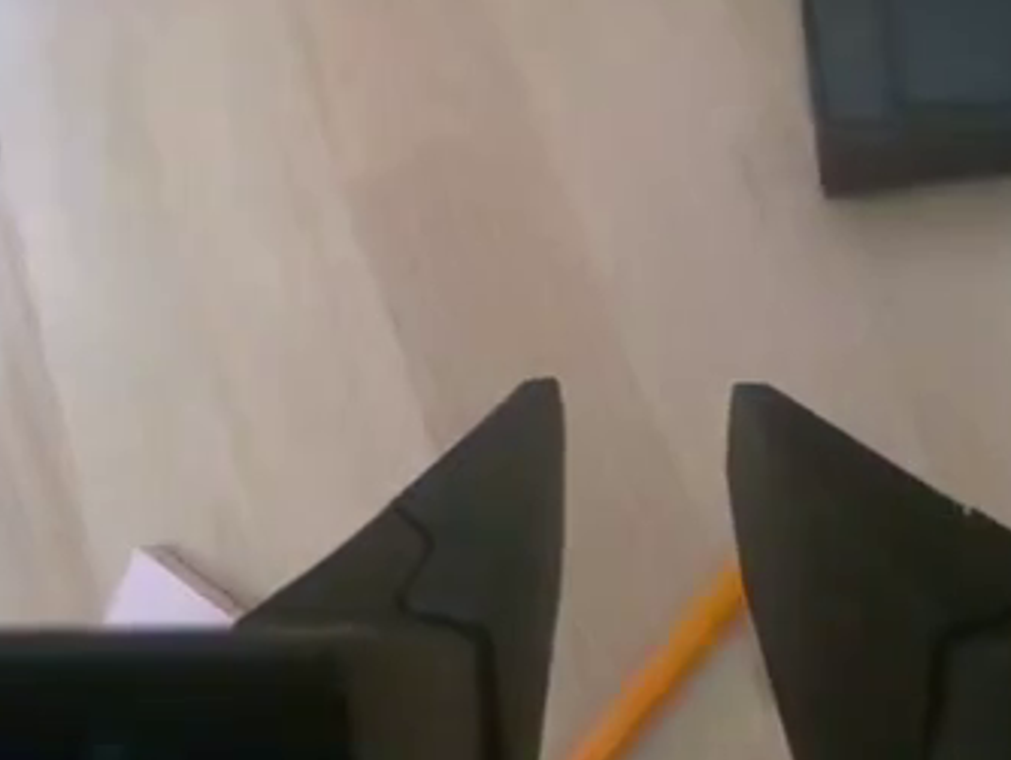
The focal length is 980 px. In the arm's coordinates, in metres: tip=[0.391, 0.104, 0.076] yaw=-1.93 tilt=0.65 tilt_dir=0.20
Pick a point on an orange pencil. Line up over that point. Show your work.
Orange pencil: pixel (643, 685)
Spot straight below the gripper: (787, 438)
Error right in the image ≈ -0.028 m
Error up in the image ≈ -0.047 m
Image right, in the arm's axes = (cos(yaw), sin(yaw)) = (cos(-1.93), sin(-1.93)) = (-0.352, -0.936)
Image up, in the arm's axes = (-sin(yaw), cos(yaw)) = (0.936, -0.352)
Move = error right × image right + error up × image up = -0.028 × (-0.352, -0.936) + (-0.047) × (0.936, -0.352) = (-0.034, 0.043) m
New position = tip + move = (0.391, 0.104) + (-0.034, 0.043) = (0.357, 0.147) m
Distance to move = √((-0.034)² + 0.043²) = 0.055 m
Lined up before moving (within 0.02 m)? 0.055 ≥ 0.02, so no
